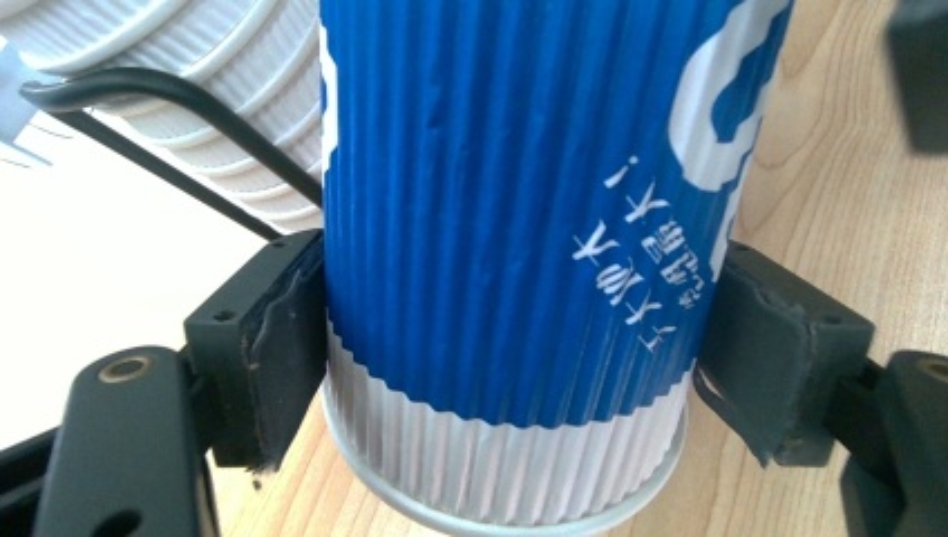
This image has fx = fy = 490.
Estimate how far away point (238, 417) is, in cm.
7.3
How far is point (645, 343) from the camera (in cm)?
7.0
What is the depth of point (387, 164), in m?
0.064
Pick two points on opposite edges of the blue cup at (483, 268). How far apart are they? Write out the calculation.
Real size: about 6.3 cm
Opposite edges: (325, 268), (721, 268)
Size in the image = 721 - 325 = 396 px
